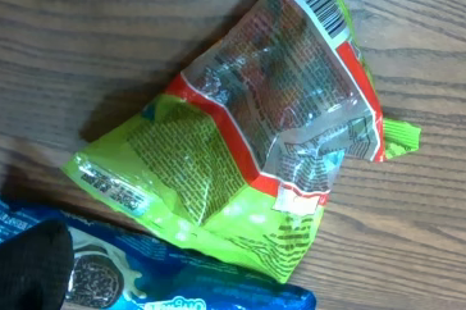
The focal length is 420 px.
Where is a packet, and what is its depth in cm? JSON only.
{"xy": [215, 167], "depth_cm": 20.1}
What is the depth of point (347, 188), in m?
0.261
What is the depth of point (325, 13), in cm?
18.6
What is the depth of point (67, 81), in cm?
21.2
